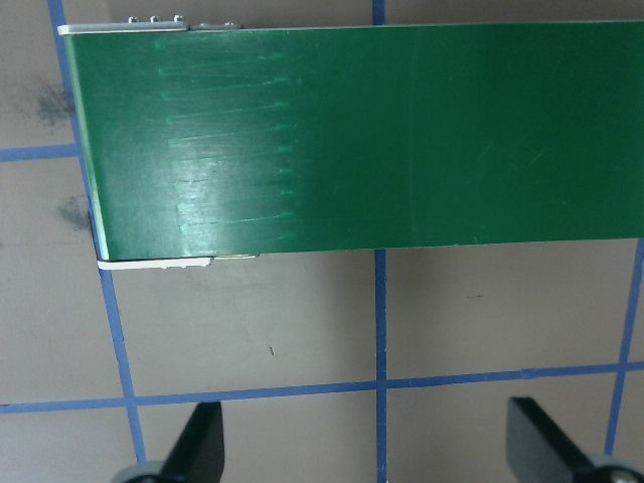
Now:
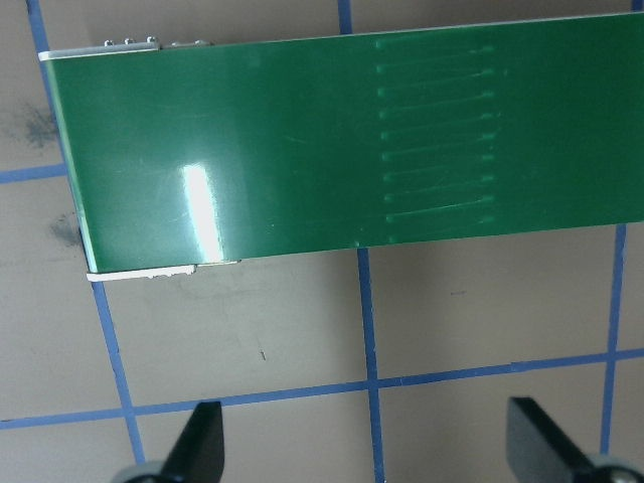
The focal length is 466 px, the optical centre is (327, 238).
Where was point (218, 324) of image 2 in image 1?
[227, 317]
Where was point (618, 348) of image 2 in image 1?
[629, 360]
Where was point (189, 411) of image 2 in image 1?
[192, 405]
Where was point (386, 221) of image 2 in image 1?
[406, 223]
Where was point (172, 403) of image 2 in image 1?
[176, 394]
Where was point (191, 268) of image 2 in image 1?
[207, 260]
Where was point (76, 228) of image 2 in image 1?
[86, 212]
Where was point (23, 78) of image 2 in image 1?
[37, 53]
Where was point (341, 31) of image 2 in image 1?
[374, 22]
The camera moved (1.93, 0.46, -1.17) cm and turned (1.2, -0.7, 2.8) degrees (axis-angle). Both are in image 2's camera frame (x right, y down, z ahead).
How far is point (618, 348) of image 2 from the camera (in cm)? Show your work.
Match in image 1: (629, 360)
Lens distortion: small
With the camera's turn undone = (629, 360) rotated by (-1.2, 0.7, -2.8) degrees = (645, 356)
Disparity in x = 645 - 618 = 27 px
Pixels from centre = 645 - 327 = 318 px
Depth = (focal length * move right - pixels from centre * move ahead) / disparity = (466 * 1.93 - 318 * (-1.17)) / 27 = (899.38 - (-372.06)) / 27 = 1271.44 / 27 = 47.1 cm
